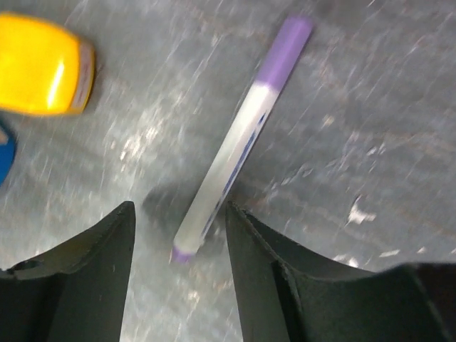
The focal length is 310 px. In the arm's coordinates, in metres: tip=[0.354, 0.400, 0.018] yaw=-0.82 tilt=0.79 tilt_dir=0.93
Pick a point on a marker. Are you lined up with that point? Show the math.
Marker: at (243, 139)
Where the gripper would land if it went straight down: (183, 202)
Gap right in the image ≈ 0.029 m
Gap up in the image ≈ 0.032 m
Image right, in the arm's axes = (cos(yaw), sin(yaw)) = (cos(-0.82), sin(-0.82)) = (0.682, -0.731)
Image up, in the arm's axes = (-sin(yaw), cos(yaw)) = (0.731, 0.682)
Move = gap right × image right + gap up × image up = 0.029 × (0.682, -0.731) + 0.032 × (0.731, 0.682) = (0.043, 0.001) m
New position = tip + move = (0.354, 0.400) + (0.043, 0.001) = (0.397, 0.401) m
Length of the move = √(0.043² + 0.001²) = 0.043 m
Lined up (within 0.02 m)? 0.043 ≥ 0.02, so no
